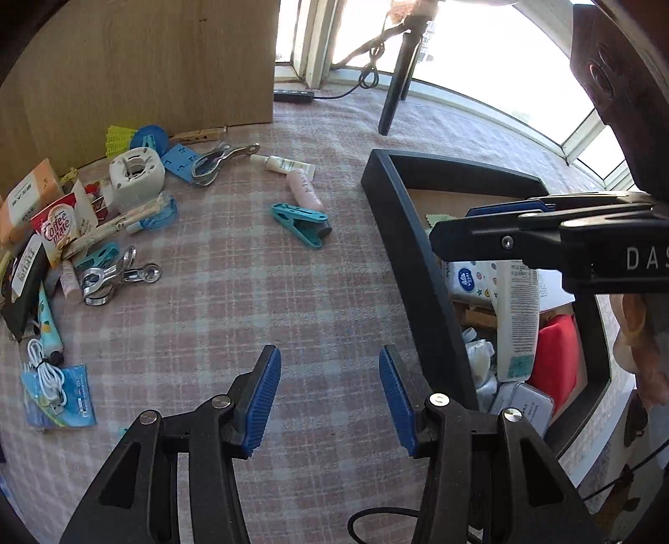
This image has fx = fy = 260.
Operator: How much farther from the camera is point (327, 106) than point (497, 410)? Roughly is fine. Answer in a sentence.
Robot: It's 15 cm deeper.
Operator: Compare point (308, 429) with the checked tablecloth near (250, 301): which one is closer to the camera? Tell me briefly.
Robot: Closer: point (308, 429)
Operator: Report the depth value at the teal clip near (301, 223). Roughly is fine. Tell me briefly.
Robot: Looks like 21 cm.
